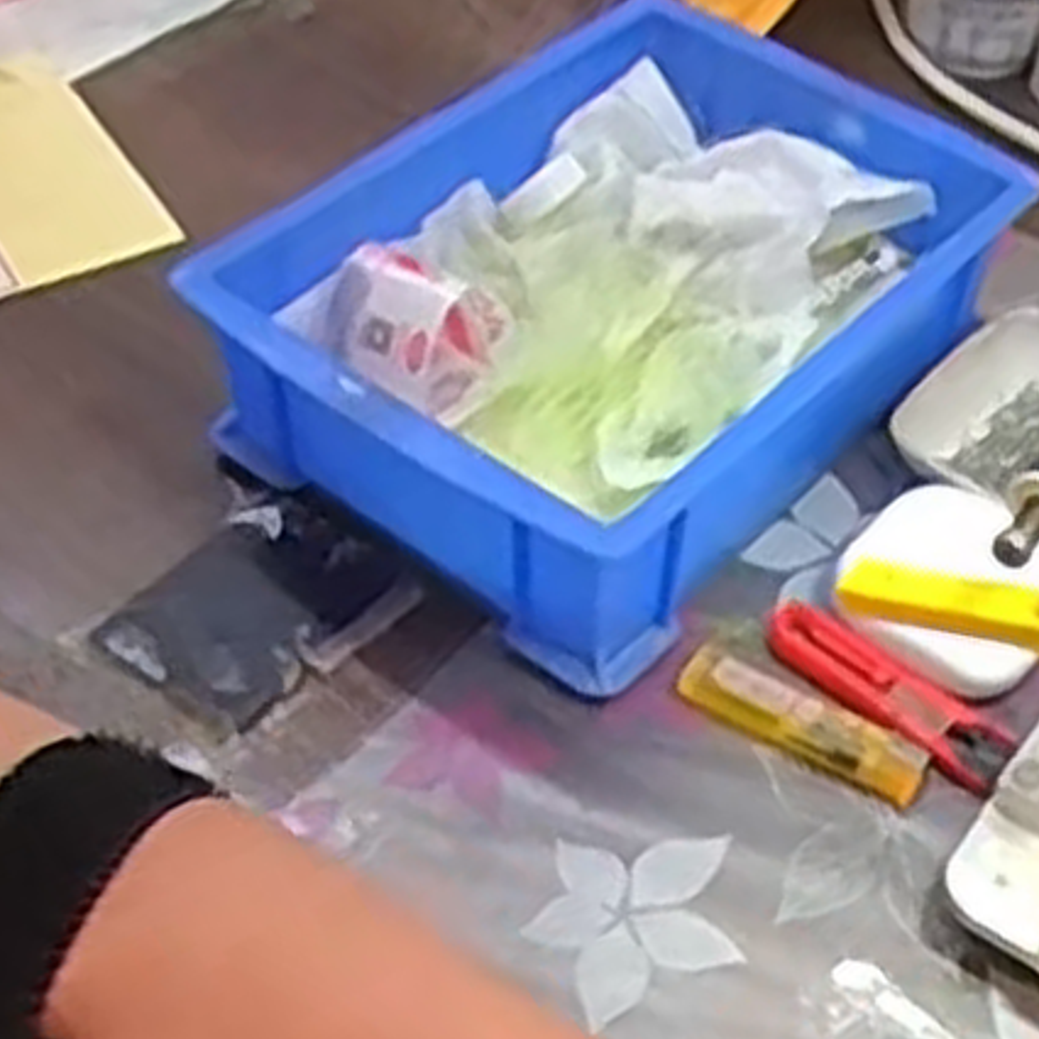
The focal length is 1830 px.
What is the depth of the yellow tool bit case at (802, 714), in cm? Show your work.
Edges: (683, 666), (923, 786)
True size ≈ 7.9 cm
Size in pixels = √((923 − 683)² + (786 − 666)²) = 268 px
Depth = focal length × true size ÷ size in pixels = 1830 × 7.9 ÷ 268 = 53.9 cm
